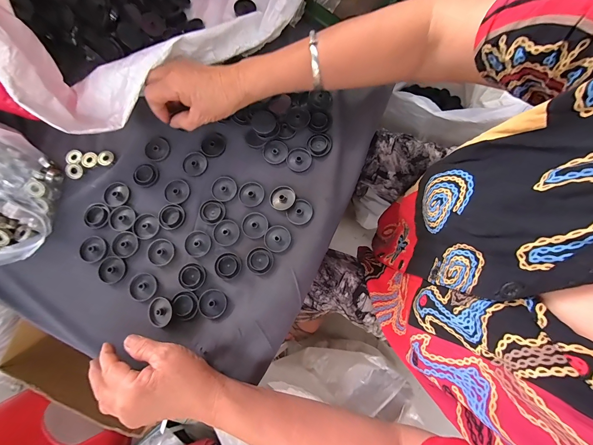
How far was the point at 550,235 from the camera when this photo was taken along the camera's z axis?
17.2 cm

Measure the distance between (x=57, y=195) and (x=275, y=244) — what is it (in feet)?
1.00

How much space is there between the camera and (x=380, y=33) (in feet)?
0.88

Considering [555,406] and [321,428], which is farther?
[321,428]

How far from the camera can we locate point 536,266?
0.589 ft

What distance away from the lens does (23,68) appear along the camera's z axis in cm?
25.7

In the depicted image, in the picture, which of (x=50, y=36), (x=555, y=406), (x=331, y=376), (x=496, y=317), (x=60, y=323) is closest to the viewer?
(x=555, y=406)

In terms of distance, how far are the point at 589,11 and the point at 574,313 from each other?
18.7 centimetres

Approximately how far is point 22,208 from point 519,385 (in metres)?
0.53

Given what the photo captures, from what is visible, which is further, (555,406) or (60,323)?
(60,323)

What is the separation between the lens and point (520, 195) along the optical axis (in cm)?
19.2

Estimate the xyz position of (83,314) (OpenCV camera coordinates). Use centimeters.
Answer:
(-26.3, 11.3, 32.9)

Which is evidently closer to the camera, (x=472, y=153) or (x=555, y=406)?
(x=555, y=406)

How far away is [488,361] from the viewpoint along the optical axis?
207 millimetres

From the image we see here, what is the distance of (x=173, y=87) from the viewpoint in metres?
0.30

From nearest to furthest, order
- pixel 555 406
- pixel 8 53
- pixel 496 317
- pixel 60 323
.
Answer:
pixel 555 406, pixel 496 317, pixel 8 53, pixel 60 323

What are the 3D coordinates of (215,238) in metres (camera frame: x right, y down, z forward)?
(-0.104, 0.021, 0.346)

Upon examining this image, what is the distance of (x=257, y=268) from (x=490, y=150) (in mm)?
271

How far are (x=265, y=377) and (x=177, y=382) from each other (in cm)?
26.7

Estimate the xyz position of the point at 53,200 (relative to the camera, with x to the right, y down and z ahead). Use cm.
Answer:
(-32.4, -2.9, 35.6)

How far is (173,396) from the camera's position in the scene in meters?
0.26

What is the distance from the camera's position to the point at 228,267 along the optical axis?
1.098 feet

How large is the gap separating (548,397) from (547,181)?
0.14 m
